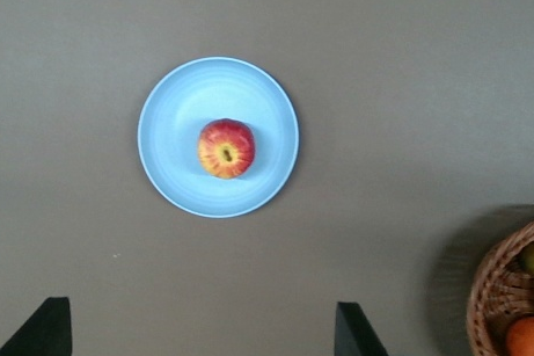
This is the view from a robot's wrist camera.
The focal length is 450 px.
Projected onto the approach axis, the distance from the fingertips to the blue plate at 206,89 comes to 41.5cm.
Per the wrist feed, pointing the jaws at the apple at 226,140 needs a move up.
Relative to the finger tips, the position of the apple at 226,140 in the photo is higher.
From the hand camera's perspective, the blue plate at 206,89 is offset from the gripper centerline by 11.2cm up.
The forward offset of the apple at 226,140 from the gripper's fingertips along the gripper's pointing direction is 35.7cm.
